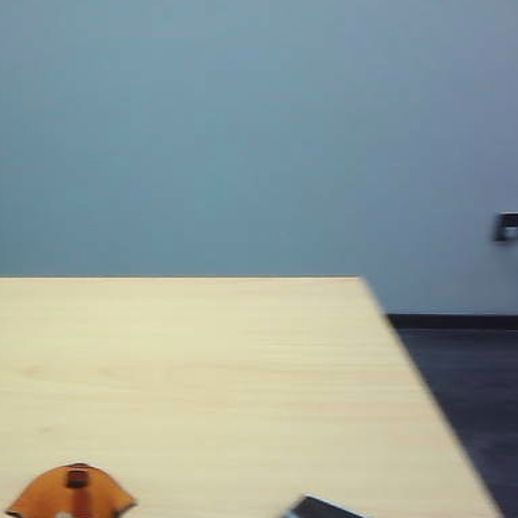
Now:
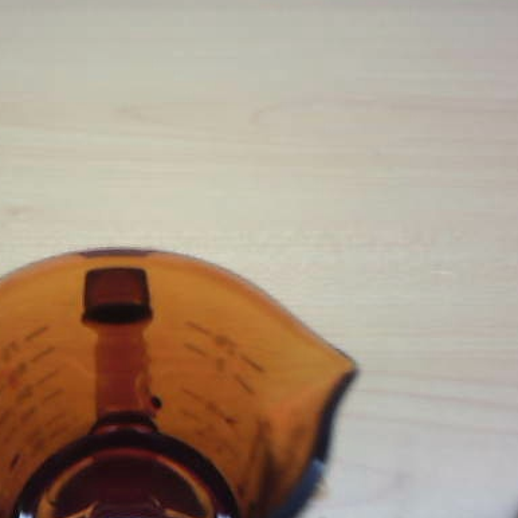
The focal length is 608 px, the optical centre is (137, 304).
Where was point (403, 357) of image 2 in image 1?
[199, 500]
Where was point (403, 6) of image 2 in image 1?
[273, 291]
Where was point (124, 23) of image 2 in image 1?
[110, 307]
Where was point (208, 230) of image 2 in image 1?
[131, 440]
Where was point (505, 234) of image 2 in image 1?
[266, 443]
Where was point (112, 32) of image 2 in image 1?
[102, 314]
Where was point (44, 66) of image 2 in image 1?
[63, 340]
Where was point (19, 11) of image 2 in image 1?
[52, 298]
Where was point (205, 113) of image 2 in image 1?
[143, 371]
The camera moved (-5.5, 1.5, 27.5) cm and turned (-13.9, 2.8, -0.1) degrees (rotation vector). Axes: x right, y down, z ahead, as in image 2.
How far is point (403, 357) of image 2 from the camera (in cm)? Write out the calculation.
Same point in image 1: (199, 500)
Lens distortion: small
Corrected for the turn = (199, 500) rotated by (13.9, -2.8, 0.1) degrees = (167, 346)
Parallax in x = 167 − 403 = -236 px
Pixels from centre = 167 − 137 = 30 px
Depth = (focal length × move right − pixels from centre × move ahead) ÷ parallax = (608 × (-5.5) − 30 × 27.5) ÷ (-236) = (-3344 − 825) ÷ (-236) = -4169 ÷ (-236) = 17.7 cm
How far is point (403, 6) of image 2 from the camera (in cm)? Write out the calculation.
Same point in image 1: (273, 291)
Lens distortion: small
Corrected for the turn = (273, 291) rotated by (13.9, -2.8, 0.1) degrees = (246, 141)
Parallax in x = 246 − 403 = -157 px
Pixels from centre = 246 − 137 = 109 px
Depth = (focal length × move right − pixels from centre × move ahead) ÷ parallax = (608 × (-5.5) − 109 × 27.5) ÷ (-157) = (-3344 − 2997.5) ÷ (-157) = -6341.5 ÷ (-157) = 40.4 cm
